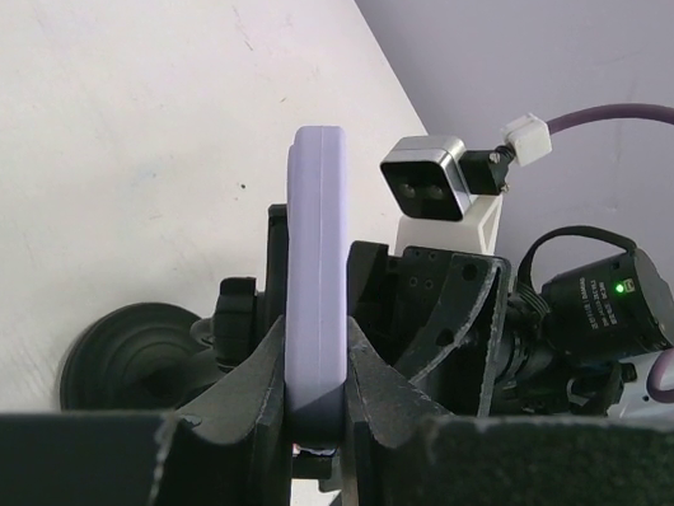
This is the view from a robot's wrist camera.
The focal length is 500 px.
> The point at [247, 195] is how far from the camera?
45.6cm
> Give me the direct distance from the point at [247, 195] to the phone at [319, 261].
36.2cm
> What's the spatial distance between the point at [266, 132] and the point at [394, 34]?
40.1cm
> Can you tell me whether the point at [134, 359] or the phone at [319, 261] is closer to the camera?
The phone at [319, 261]
